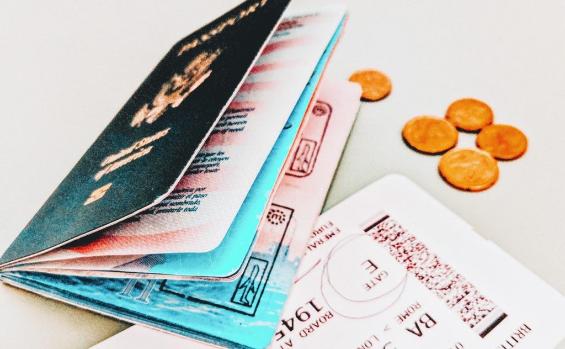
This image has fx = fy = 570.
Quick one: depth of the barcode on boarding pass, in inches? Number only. 6.6
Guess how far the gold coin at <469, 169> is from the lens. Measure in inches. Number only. 7.5
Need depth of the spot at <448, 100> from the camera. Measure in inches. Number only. 8.6
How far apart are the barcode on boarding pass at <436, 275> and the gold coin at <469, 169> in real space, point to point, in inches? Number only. 1.7
